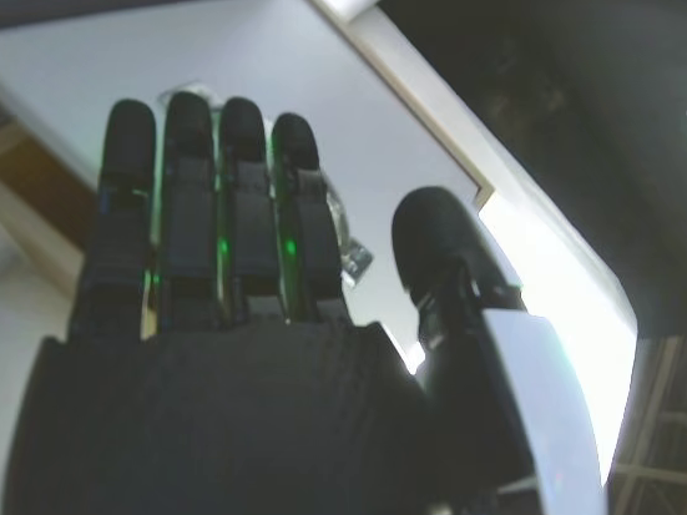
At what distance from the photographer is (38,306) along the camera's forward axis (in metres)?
0.352

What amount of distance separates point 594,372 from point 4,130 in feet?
2.547

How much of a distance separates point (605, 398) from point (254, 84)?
27.24 inches

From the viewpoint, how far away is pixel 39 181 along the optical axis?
0.222m

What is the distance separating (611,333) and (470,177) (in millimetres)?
513

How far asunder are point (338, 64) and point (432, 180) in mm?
127

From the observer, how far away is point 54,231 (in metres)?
0.216

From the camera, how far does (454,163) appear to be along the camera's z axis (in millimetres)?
365

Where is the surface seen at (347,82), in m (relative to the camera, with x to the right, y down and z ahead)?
(0.003, -0.146, 0.339)

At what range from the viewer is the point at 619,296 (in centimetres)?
71.8

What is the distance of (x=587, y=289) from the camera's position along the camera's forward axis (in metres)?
0.683

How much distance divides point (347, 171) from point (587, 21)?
63.2 centimetres

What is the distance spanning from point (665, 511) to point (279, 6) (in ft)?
8.670

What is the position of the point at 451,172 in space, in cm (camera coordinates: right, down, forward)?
(9.7, -7.6, 36.1)

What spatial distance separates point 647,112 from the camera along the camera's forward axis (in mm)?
691

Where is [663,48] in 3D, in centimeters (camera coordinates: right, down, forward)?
(51.1, -33.5, 62.1)

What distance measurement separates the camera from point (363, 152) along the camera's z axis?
32.3cm

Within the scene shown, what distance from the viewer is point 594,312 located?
2.210 ft
